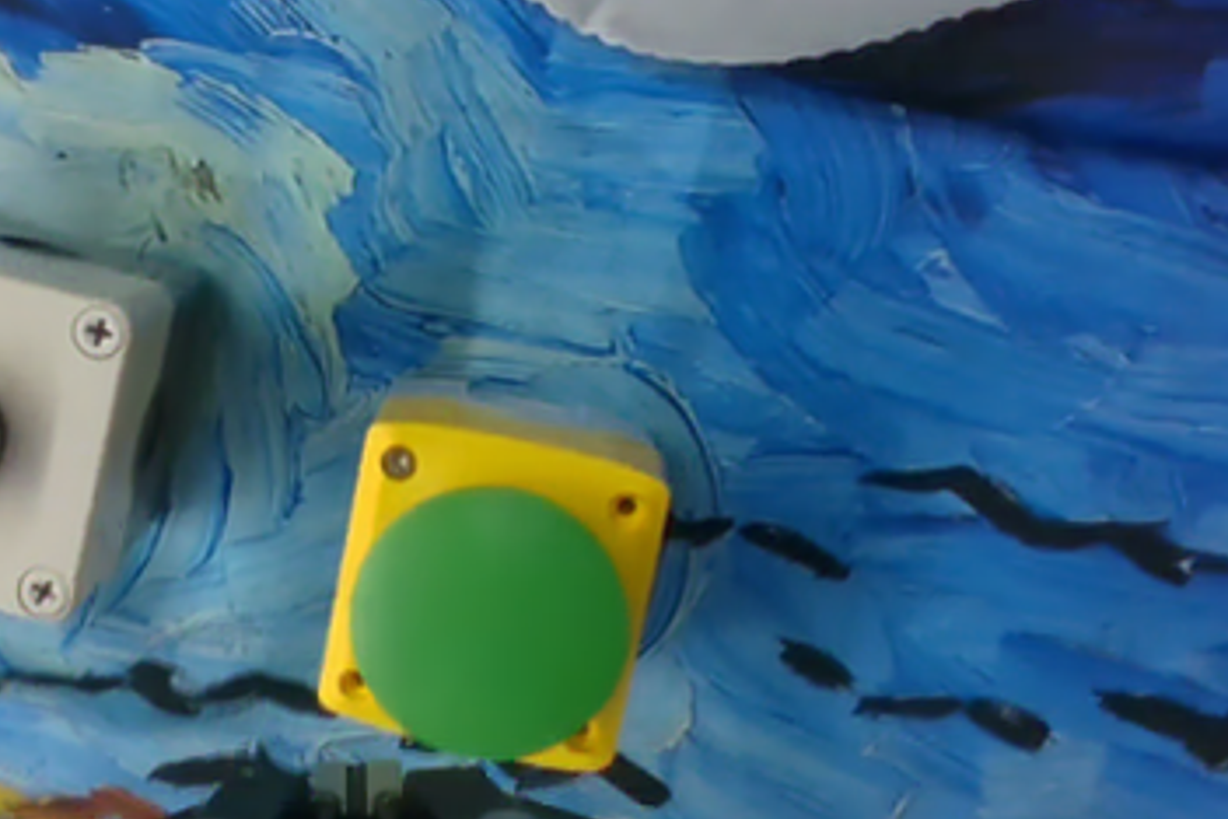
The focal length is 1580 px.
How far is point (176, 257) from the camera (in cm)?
41.3
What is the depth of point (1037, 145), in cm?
38.8
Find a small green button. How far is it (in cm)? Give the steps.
Pixel: (488, 600)
Opposite edges: (393, 526), (586, 719)
Size in pixels = sqrt((586 - 393)^2 + (719 - 526)^2) = 273 px
Real size ≈ 5.7 cm
Distance from the camera = focal length * real size / size in pixels = 1580 * 5.7 / 273 = 33.0 cm
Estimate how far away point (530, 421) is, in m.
0.372
